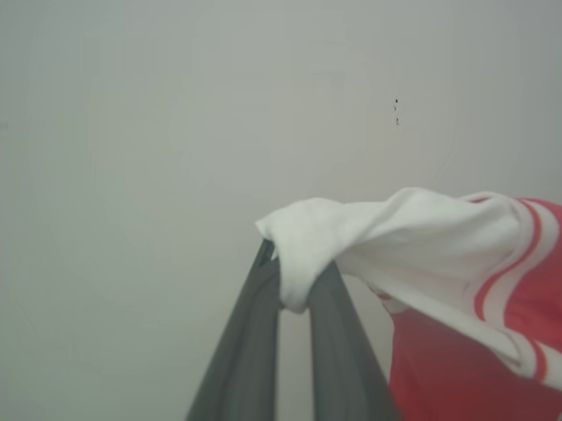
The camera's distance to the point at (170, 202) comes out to 40.6 cm.
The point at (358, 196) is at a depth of 40.9 cm.
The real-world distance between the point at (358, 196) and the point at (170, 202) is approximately 26.3 cm.
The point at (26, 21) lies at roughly 35.1 cm from the camera.
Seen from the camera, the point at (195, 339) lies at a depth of 45.1 cm.
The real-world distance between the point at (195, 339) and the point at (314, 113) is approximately 37.8 cm.
